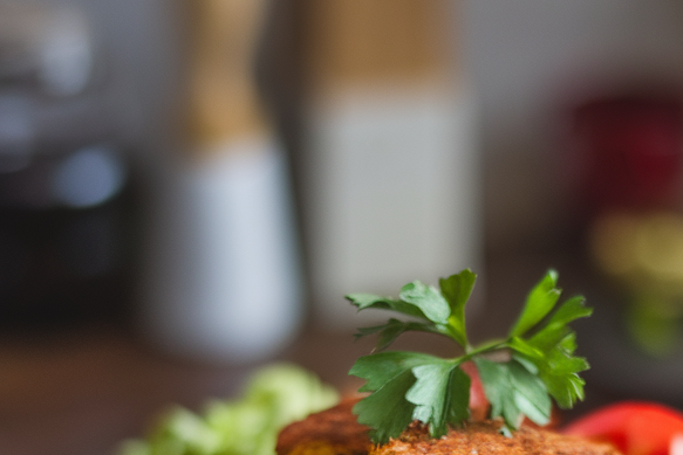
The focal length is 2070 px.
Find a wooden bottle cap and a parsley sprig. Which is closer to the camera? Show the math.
Wooden bottle cap: at (220, 39), depth ≈ 95.1 cm
Parsley sprig: at (446, 378), depth ≈ 47.6 cm
Comparison: 47.6 < 95.1
Answer: parsley sprig
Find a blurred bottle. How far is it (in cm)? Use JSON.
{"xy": [220, 177], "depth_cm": 95.0}
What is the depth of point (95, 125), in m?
0.953
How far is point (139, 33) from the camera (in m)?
1.049
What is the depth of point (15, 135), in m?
0.912
